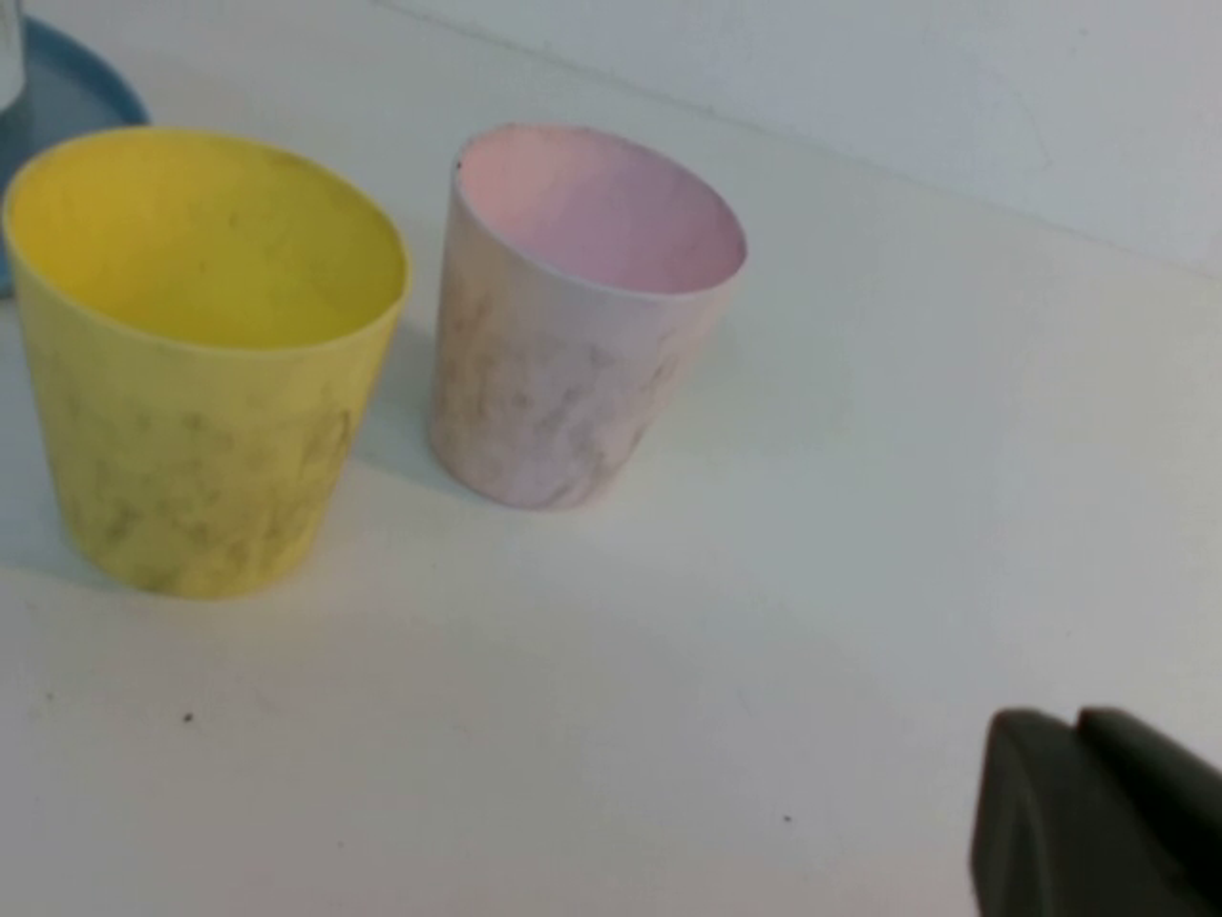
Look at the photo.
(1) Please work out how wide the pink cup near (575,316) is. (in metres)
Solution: 0.078 m
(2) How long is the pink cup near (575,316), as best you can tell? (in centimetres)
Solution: 12.0 cm
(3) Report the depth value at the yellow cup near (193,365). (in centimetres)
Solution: 24.3 cm
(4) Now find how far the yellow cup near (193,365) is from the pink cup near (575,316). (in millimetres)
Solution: 105 mm
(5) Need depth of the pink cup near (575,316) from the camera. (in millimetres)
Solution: 311 mm
